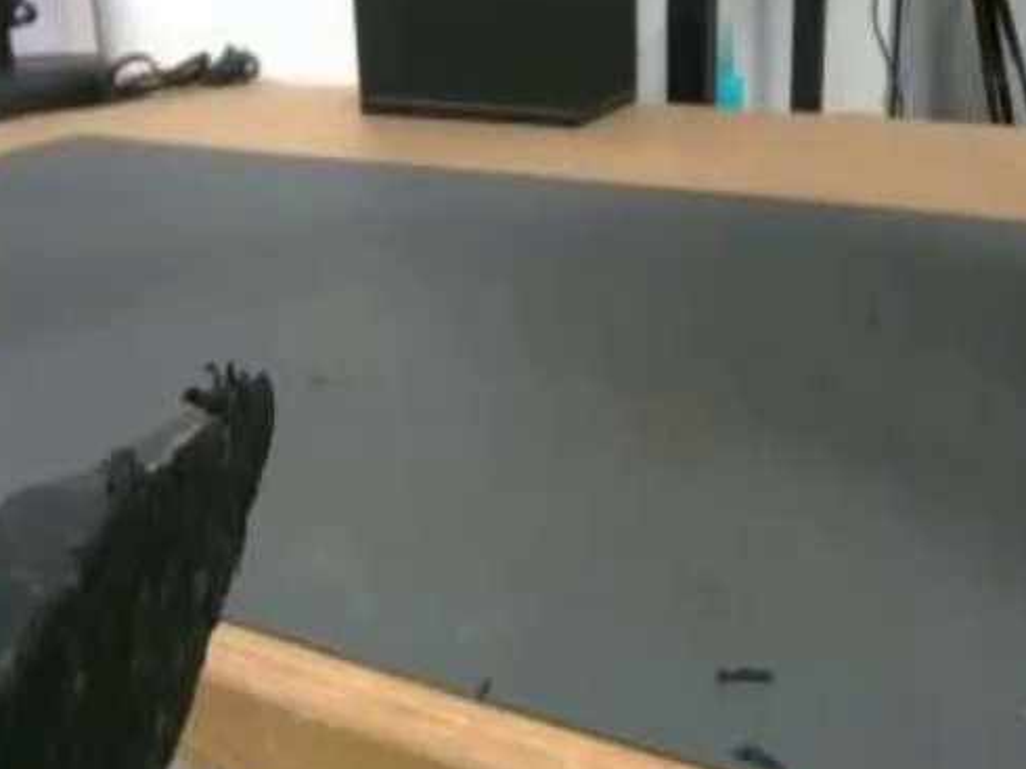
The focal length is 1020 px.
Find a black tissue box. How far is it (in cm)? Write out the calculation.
Location: (470, 34)
Edges: (358, 41), (634, 35)
Span in pixels = sqrt((634 - 358)^2 + (41 - 35)^2) = 276 px
Real span: about 22.4 cm
Distance = focal length * real span / span in pixels = 1020 * 22.4 / 276 = 82.8 cm
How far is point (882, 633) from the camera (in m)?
0.262
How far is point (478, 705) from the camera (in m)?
0.247
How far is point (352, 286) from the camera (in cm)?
48.9
